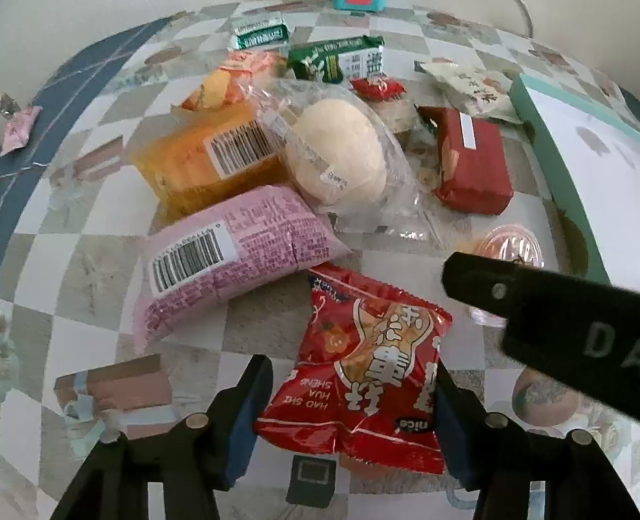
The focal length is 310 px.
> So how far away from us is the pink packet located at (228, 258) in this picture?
About 12.4 cm.
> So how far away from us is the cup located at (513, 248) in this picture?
About 11.8 cm.
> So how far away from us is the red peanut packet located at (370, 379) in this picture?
About 9.6 cm.
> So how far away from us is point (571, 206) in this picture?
About 15.7 cm.
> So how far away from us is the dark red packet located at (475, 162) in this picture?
About 16.0 cm.
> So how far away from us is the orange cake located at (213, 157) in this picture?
About 15.0 cm.
